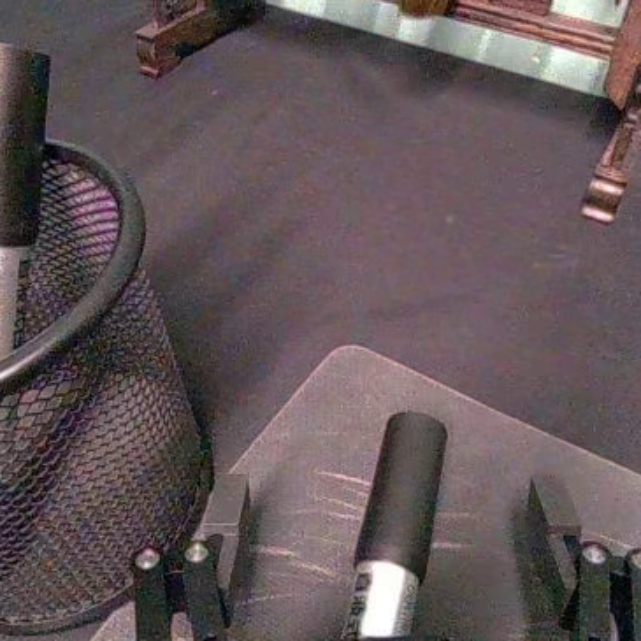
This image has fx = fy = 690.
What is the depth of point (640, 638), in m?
0.122
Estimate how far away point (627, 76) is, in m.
0.291
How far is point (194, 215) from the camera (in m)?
0.301
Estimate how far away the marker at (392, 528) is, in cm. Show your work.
Real span: about 1.9 cm
Edge pixels: (363, 523), (432, 535)
Span in pixels = sqrt((432 - 363)^2 + (535 - 523)^2) = 70 px
Depth = focal length * real span / span in pixels = 690 * 1.9 / 70 = 18.7 cm
